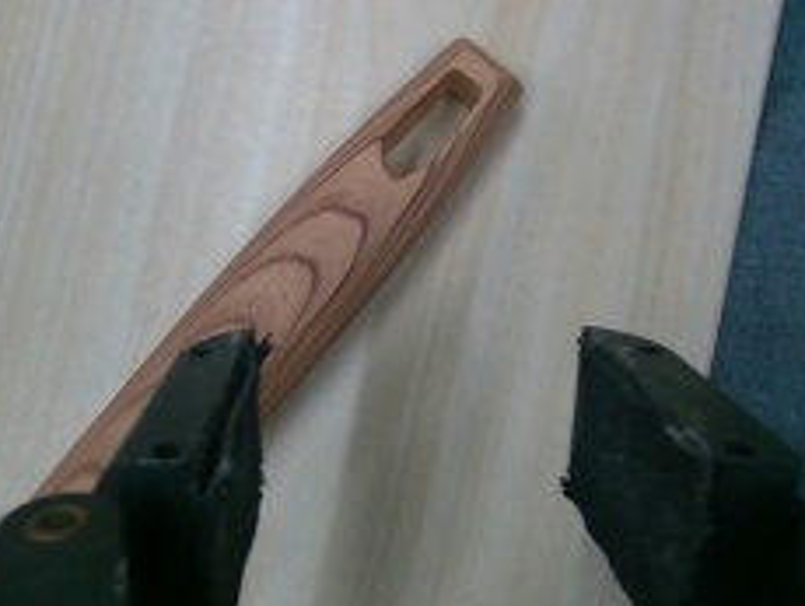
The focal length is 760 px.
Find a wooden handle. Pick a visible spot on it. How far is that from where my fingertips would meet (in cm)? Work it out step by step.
Where the fingertips would meet: at (422, 383), depth ≈ 11.4 cm
Wooden handle: at (316, 260), depth ≈ 13.8 cm
Ahead = object depth − fingertip depth = 13.8 − 11.4 = 2.4 cm
Right of the fingertips ≈ -1.7 cm
Down from the fingertips ≈ -2.1 cm
Total distance = √(ahead² + right² + down²) = √(2.4² + (-1.7)² + (-2.1)²) = 3.6 cm
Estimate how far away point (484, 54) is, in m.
0.143
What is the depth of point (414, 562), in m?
0.145
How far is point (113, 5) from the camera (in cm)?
15.6
